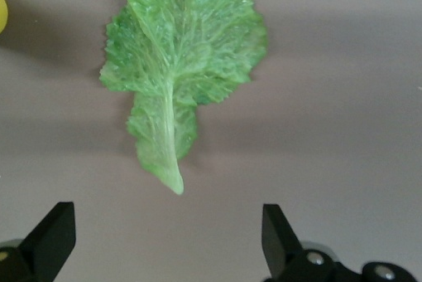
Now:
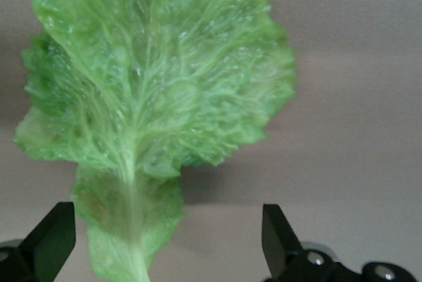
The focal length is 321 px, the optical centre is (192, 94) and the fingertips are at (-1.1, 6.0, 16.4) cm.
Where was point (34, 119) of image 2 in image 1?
[108, 68]
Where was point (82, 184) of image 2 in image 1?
[138, 107]
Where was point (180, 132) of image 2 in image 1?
[198, 77]
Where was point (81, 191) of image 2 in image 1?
[137, 112]
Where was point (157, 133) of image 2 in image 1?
[187, 74]
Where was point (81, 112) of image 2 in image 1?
[139, 63]
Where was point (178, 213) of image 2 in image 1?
[194, 134]
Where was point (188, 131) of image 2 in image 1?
[203, 77]
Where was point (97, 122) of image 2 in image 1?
[150, 69]
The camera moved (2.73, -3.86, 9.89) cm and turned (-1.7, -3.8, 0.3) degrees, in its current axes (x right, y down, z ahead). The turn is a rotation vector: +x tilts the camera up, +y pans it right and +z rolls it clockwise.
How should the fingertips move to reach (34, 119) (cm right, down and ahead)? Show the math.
Match in image 1: (108, 68)
Lens distortion: small
Corrected for the turn = (108, 68) rotated by (1.7, 3.8, -0.3) degrees = (130, 59)
Shift in x = 130 − 34 = 96 px
Pixels from centre = 130 − 192 = -62 px
Depth = (focal length × move right − pixels from centre × move ahead) / shift = (321 × 2.73 − (-62) × 9.89) / 96 = (876.33 − (-613.18)) / 96 = 1489.51 / 96 = 15.5 cm
Right of the camera = (x − centre x) × depth / focal length = (34 − 192) × 15.5 / 321 = -7.6 cm
Down from the camera = (y − centre y) × depth / focal length = (119 − 94) × 15.5 / 321 = 1.2 cm
Offset = (right, down, depth) − fingertips = (-7.6, 1.2, 15.5) − (-1.1, 6.0, 16.4) = (-6.5, -4.8, -0.9) cm
Between the fingers? no
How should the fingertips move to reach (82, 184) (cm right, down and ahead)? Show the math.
Match in image 1: (138, 107)
Lens distortion: small
Corrected for the turn = (138, 107) rotated by (1.7, 3.8, -0.3) degrees = (160, 98)
Shift in y = 98 − 184 = -86 px
Pixels from centre = 98 − 94 = 4 px
Depth = (focal length × move down − pixels from centre × move ahead) / shift = (321 × (-3.86) − 4 × 9.89) / (-86) = (-1239.06 − 39.56) / (-86) = -1278.62 / (-86) = 14.9 cm
Right of the camera = (x − centre x) × depth / focal length = (82 − 192) × 14.9 / 321 = -5.1 cm
Down from the camera = (y − centre y) × depth / focal length = (184 − 94) × 14.9 / 321 = 4.2 cm
Offset = (right, down, depth) − fingertips = (-5.1, 4.2, 14.9) − (-1.1, 6.0, 16.4) = (-4.0, -1.8, -1.5) cm
Between the fingers? no
